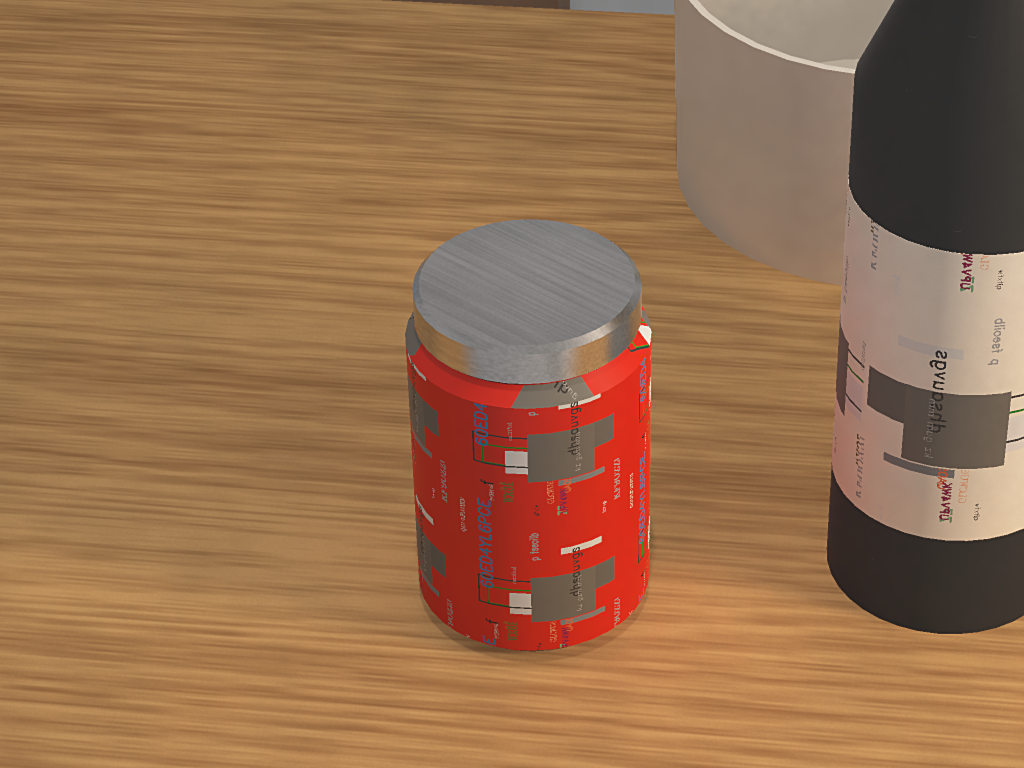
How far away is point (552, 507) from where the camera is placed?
2.885ft

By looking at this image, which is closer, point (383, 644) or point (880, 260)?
point (880, 260)

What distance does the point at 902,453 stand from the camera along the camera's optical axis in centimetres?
88.7

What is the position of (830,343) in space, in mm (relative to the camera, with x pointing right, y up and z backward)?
(117, 15, -1052)

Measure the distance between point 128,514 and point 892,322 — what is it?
0.283 meters

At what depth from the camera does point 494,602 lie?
90.5cm

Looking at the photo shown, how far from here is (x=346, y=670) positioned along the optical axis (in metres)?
0.918

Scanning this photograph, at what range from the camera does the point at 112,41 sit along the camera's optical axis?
1.236 meters

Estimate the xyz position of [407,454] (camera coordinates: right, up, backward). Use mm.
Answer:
(-37, -25, -1006)

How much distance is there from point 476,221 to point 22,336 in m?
0.183

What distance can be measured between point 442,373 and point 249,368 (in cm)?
19.7

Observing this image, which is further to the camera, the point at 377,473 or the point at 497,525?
the point at 377,473

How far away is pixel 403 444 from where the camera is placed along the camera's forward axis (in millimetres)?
1010

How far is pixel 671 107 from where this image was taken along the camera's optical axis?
118.3 centimetres

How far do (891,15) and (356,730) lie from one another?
0.277 meters

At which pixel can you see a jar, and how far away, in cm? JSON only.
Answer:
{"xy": [530, 433], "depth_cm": 86.1}

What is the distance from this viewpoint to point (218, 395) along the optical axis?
103.5cm
